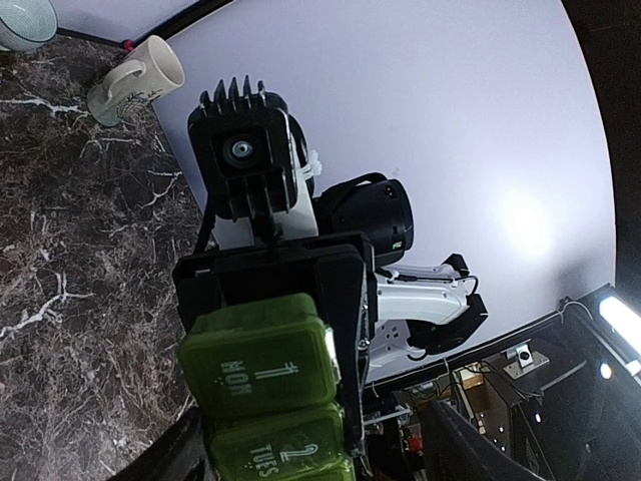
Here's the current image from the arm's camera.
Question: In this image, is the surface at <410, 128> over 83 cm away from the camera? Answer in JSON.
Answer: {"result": false}

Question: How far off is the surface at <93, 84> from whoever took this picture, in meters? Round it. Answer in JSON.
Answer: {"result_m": 0.44}

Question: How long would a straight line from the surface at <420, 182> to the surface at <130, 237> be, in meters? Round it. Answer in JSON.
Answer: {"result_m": 0.56}

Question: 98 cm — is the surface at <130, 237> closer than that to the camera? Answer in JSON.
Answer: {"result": true}

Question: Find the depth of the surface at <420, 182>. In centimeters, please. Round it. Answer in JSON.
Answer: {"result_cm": 69}

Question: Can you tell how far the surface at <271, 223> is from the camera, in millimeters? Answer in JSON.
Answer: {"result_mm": 161}

